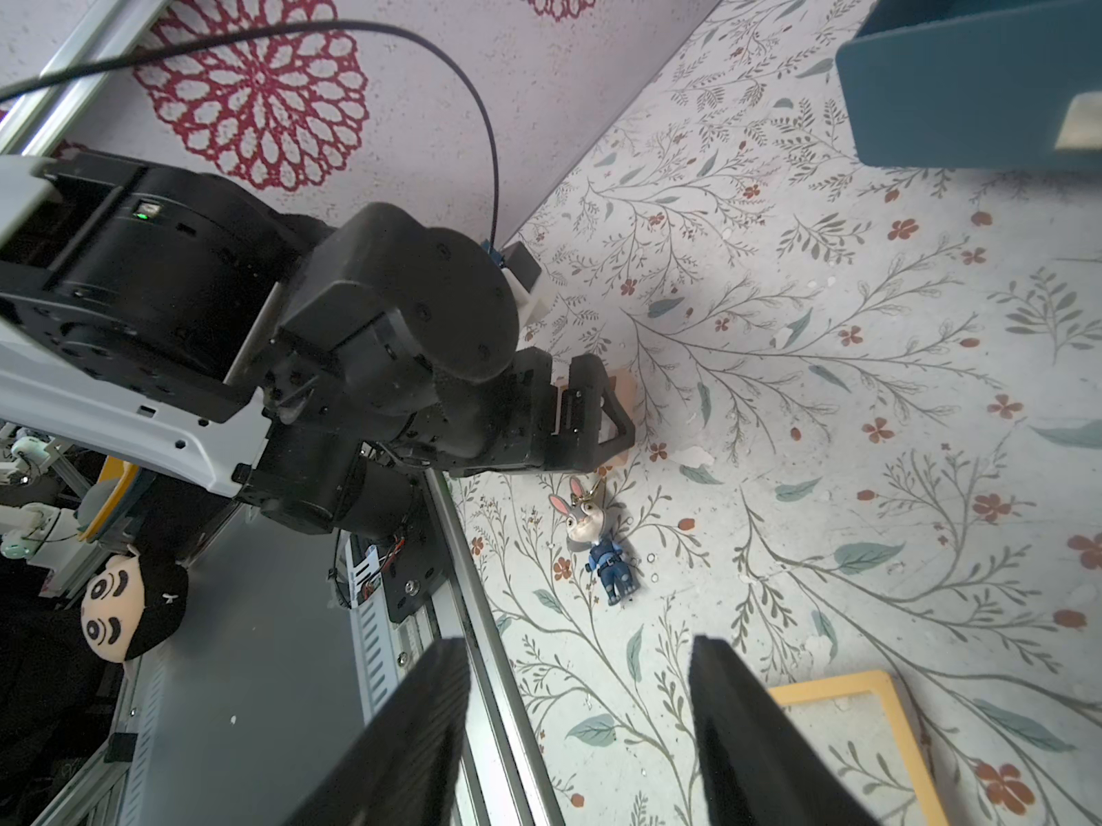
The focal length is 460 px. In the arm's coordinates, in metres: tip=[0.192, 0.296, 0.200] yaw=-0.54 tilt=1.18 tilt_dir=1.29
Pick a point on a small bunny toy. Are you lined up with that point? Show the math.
Small bunny toy: pixel (598, 542)
Going straight down, the gripper lands at: (789, 730)
Error right in the image ≈ -0.092 m
Error up in the image ≈ 0.099 m
Image right, in the arm's axes = (cos(yaw), sin(yaw)) = (cos(-0.54), sin(-0.54)) = (0.858, -0.514)
Image up, in the arm's axes = (-sin(yaw), cos(yaw)) = (0.514, 0.858)
Move = error right * image right + error up * image up = -0.092 * (0.858, -0.514) + 0.099 * (0.514, 0.858) = (-0.028, 0.132) m
Target = tip + move = (0.192, 0.296) + (-0.028, 0.132) = (0.164, 0.428) m
Distance to move = sqrt((-0.028)^2 + 0.132^2) = 0.135 m
Lined up (within 0.02 m)? 0.135 >= 0.02, so no
